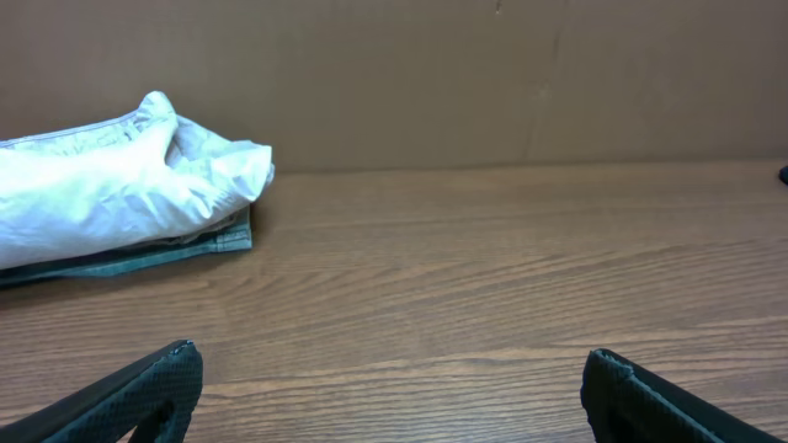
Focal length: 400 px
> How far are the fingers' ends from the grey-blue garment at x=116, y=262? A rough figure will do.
Estimated at 39 cm.
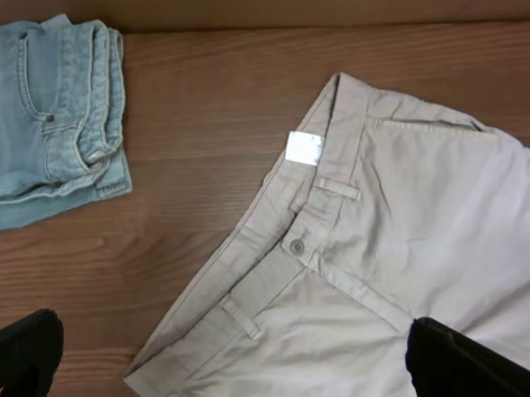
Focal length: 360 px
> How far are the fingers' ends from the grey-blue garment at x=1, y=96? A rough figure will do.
Estimated at 43 cm.
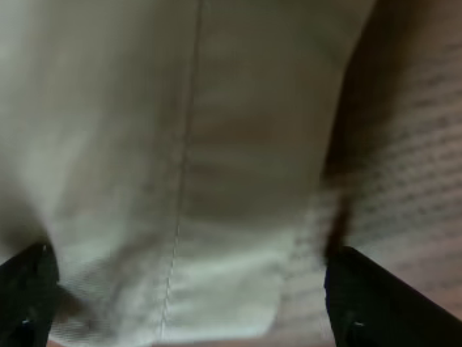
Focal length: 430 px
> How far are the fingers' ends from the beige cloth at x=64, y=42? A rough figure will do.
Estimated at 6 cm.
